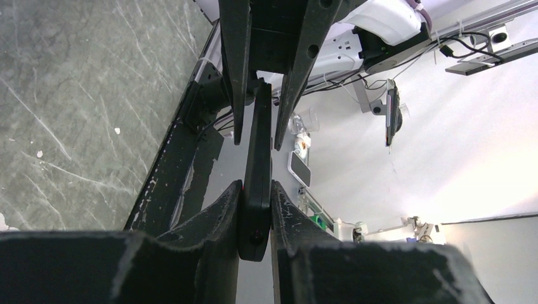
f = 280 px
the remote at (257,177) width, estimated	0.012 metres
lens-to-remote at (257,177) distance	0.124 metres
